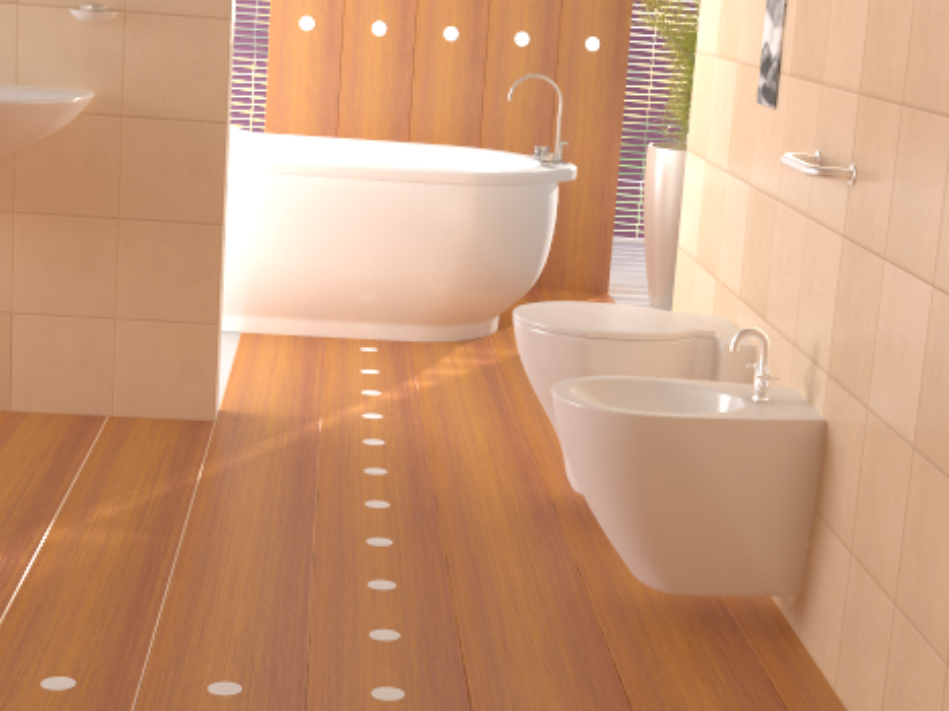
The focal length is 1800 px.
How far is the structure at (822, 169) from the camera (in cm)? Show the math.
Edges: (781, 158), (856, 171)
True size ≈ 14.7 cm
Size in the image = √((856 − 781)² + (171 − 158)²) = 76 px
Depth = focal length × true size ÷ size in the image = 1800 × 14.7 ÷ 76 = 348.2 cm
